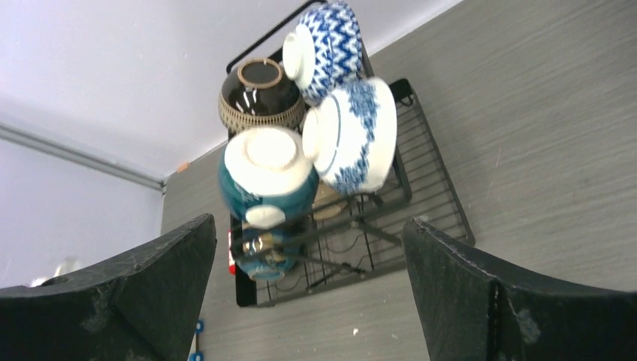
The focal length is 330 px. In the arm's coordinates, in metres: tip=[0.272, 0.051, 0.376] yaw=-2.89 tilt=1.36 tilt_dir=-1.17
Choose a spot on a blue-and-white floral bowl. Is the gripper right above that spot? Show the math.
Blue-and-white floral bowl: at (350, 128)
Spot straight below the gripper: (477, 295)
Offset right in the image: about -0.019 m
Offset up in the image: about 0.107 m
Image right, in the arm's axes = (cos(yaw), sin(yaw)) = (cos(-2.89), sin(-2.89)) = (-0.969, -0.249)
Image up, in the arm's axes = (-sin(yaw), cos(yaw)) = (0.249, -0.969)
Move = offset right * image right + offset up * image up = -0.019 * (-0.969, -0.249) + 0.107 * (0.249, -0.969) = (0.045, -0.099) m
Target = tip + move = (0.272, 0.051) + (0.045, -0.099) = (0.317, -0.048) m
Length of the move = sqrt(0.045^2 + (-0.099)^2) = 0.109 m
Lined up (within 0.02 m)? 0.109 >= 0.02, so no
